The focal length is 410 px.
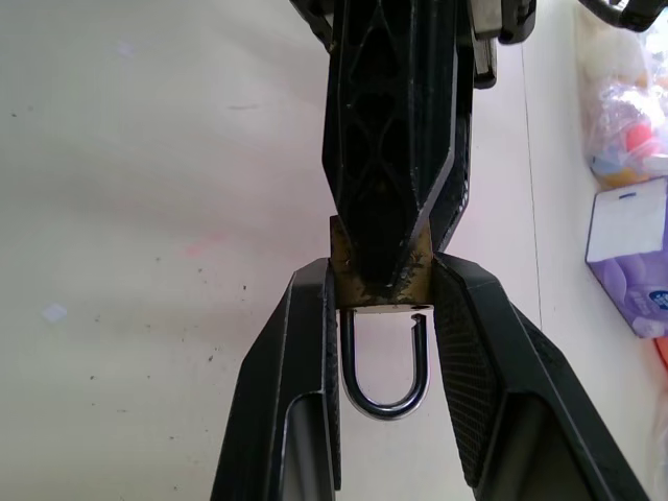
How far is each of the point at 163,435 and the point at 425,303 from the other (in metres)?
0.098

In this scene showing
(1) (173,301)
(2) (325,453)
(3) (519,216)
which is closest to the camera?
(2) (325,453)

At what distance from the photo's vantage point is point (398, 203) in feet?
0.275

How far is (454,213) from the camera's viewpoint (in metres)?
0.106

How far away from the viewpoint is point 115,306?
0.131m

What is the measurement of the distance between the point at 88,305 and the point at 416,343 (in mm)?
99

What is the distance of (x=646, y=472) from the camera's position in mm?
335

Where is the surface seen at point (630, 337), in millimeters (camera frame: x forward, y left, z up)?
(367, -272, -79)

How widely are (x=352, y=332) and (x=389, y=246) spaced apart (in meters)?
0.023

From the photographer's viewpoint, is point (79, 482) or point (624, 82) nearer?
point (79, 482)

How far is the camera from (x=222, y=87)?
6.63 inches

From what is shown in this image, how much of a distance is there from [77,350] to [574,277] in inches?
13.21

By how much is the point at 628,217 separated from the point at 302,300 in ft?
1.133

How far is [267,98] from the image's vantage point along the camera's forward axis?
0.179 m

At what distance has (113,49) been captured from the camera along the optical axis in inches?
5.64

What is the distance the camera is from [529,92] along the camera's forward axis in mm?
333

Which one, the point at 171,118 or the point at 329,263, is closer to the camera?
the point at 329,263

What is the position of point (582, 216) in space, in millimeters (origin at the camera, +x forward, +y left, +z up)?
(352, -219, 29)

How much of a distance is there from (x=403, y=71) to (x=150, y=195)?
0.334 ft

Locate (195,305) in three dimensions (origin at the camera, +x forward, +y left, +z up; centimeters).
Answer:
(14.7, 4.8, -2.0)

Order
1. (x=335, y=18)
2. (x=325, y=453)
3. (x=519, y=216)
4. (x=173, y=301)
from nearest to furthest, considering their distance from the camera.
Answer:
1. (x=325, y=453)
2. (x=335, y=18)
3. (x=173, y=301)
4. (x=519, y=216)

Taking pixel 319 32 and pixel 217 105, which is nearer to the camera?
pixel 319 32

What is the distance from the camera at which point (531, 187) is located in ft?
1.020
